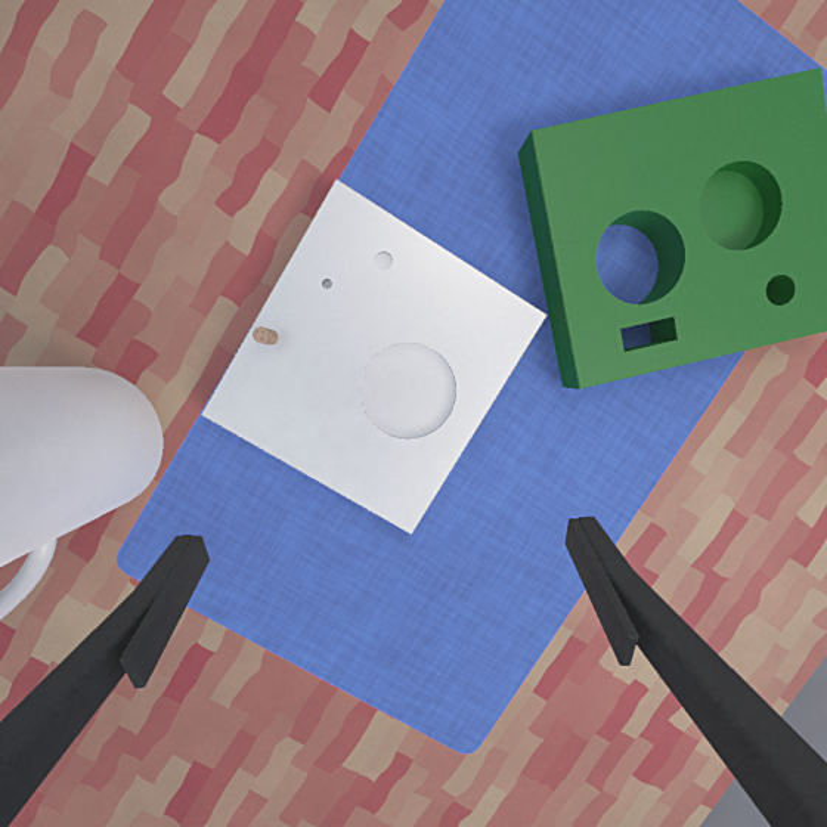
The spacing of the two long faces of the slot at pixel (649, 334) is 1.3 cm.
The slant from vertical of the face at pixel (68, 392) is 0°.
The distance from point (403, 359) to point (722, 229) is 18.8 cm.
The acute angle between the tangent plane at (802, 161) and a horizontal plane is 0°.
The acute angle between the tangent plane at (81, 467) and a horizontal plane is 90°.
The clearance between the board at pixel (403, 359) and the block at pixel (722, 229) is 0.7 cm.
